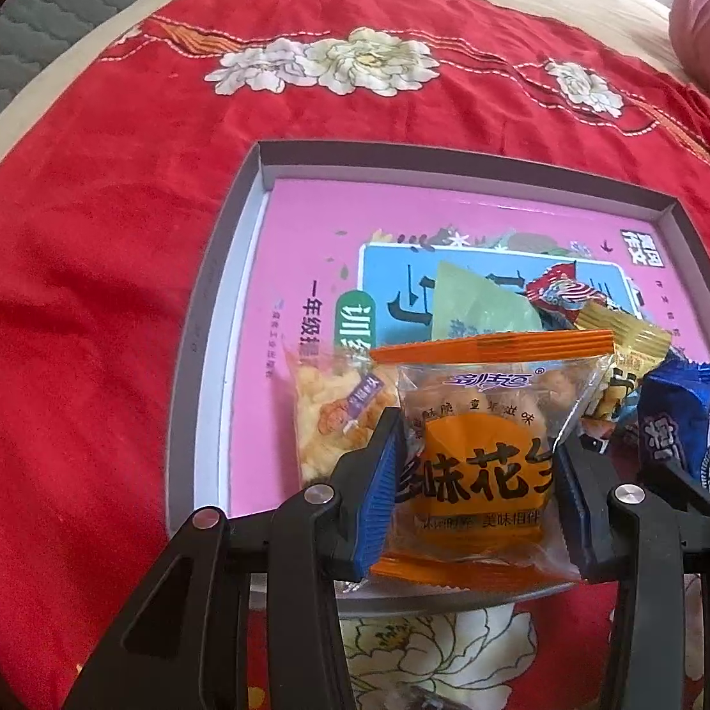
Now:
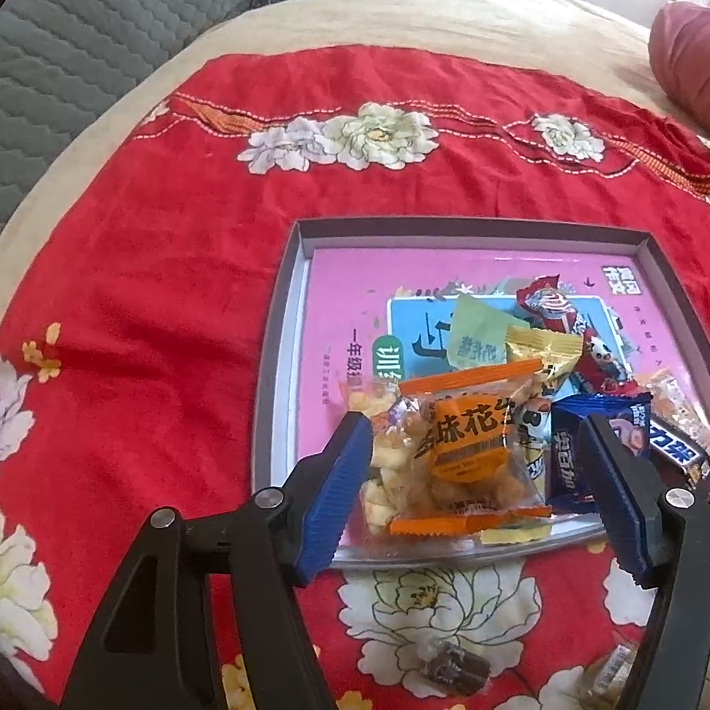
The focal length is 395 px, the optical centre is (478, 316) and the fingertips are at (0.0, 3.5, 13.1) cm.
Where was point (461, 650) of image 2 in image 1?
[439, 700]
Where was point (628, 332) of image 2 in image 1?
[649, 310]
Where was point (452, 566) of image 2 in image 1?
[429, 603]
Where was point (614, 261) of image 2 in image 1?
[634, 226]
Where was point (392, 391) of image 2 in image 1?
[356, 367]
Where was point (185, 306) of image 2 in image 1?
[114, 245]
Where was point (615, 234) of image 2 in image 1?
[638, 194]
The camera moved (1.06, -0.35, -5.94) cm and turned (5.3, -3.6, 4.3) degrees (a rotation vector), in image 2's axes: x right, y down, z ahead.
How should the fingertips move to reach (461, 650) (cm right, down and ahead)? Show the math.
Match in image 1: (439, 700)
Lens distortion: too large to triangulate
Estimated depth ≈ 15.0 cm
Right of the camera ≈ -0.9 cm
Down from the camera ≈ 17.3 cm
Offset = (right, down, depth) - fingertips = (-0.9, 17.3, 15.0) - (0.0, 3.5, 13.1) = (-0.9, 13.8, 1.9) cm
Between the fingers? no
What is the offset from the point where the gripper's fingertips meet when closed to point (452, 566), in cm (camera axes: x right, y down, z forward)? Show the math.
Match in image 1: (429, 603)
Lens distortion: too large to triangulate
Estimated depth ≈ 17.7 cm
Right of the camera ≈ -1.4 cm
Down from the camera ≈ 13.1 cm
Offset = (right, down, depth) - fingertips = (-1.4, 13.1, 17.7) - (0.0, 3.5, 13.1) = (-1.4, 9.6, 4.6) cm
Between the fingers? no
